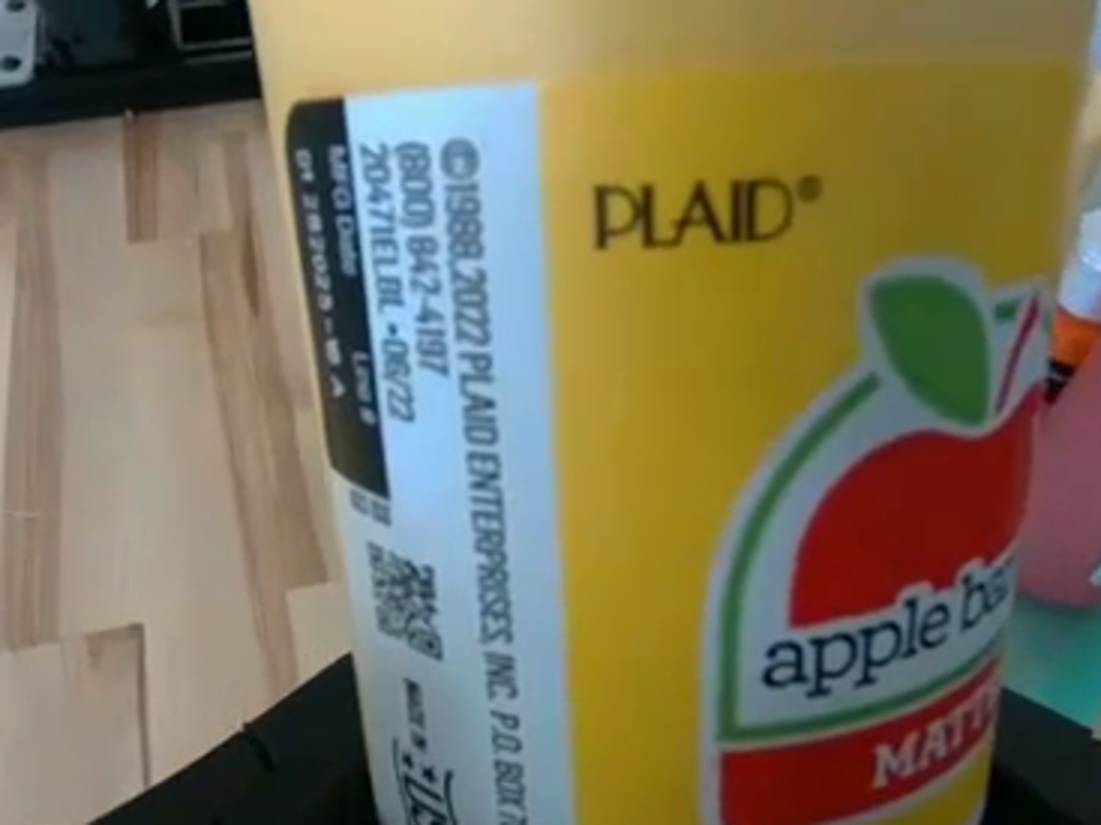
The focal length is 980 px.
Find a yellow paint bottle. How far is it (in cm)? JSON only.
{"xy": [676, 160], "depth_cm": 4.4}
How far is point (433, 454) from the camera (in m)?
0.05
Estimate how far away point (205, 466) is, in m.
0.34
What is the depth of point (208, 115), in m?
0.46
